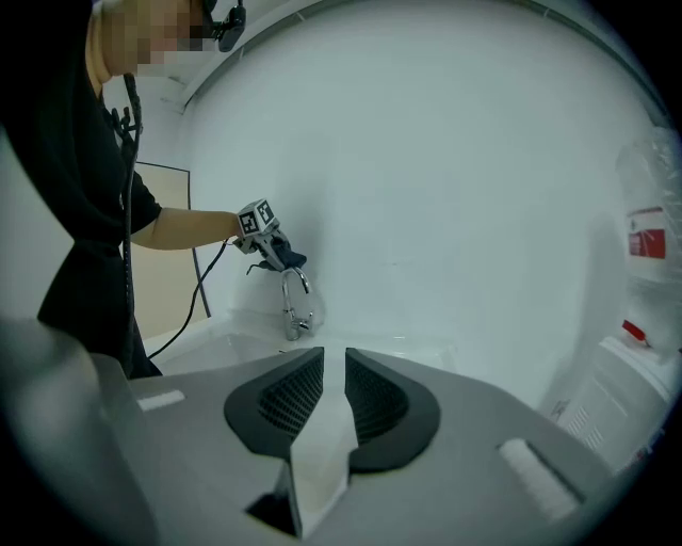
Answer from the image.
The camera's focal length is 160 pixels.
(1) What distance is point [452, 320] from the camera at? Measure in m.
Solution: Close to 0.391 m.
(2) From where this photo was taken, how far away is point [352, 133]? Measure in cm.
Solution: Somewhere near 44.2 cm.
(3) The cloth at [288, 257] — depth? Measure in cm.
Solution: About 45.5 cm.
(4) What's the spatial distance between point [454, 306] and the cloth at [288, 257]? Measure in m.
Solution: My estimate is 0.497 m.
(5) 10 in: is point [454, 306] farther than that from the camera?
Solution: yes
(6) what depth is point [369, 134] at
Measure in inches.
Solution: About 16.6 in.
